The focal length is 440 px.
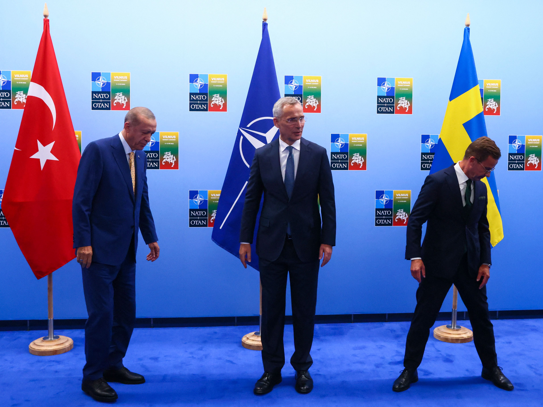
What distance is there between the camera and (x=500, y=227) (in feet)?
11.6

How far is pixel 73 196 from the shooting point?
2.40m

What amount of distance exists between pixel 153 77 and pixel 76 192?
156 cm

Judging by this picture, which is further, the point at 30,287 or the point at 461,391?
the point at 30,287

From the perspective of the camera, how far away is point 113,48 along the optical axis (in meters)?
3.58

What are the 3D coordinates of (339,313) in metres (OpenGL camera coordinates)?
(0.60, -0.98, -3.94)

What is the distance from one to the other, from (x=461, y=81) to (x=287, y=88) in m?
1.40

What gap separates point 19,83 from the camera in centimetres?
353

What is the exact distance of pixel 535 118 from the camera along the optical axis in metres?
3.97

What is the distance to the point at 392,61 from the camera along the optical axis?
383 cm

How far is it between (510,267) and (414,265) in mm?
2014

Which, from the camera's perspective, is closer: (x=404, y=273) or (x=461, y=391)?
(x=461, y=391)

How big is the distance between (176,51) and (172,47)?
46 mm

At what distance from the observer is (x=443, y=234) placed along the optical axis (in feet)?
8.54

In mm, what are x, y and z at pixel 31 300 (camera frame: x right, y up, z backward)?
(-1998, -808, -3641)

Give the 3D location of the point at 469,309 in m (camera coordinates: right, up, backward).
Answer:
(1.21, -0.65, -2.70)

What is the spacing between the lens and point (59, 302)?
12.0 ft

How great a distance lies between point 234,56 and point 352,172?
4.65 feet

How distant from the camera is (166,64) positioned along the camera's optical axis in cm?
363

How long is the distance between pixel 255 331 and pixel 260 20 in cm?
256

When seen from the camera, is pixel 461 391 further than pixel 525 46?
No
